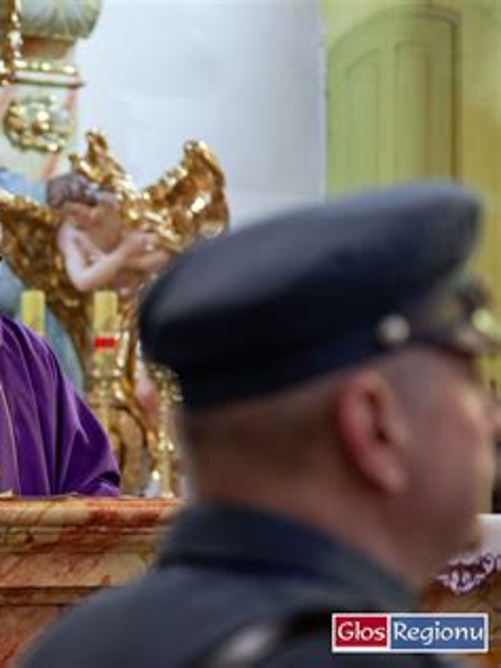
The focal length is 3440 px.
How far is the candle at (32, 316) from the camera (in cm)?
1317.4
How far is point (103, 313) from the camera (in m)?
14.322
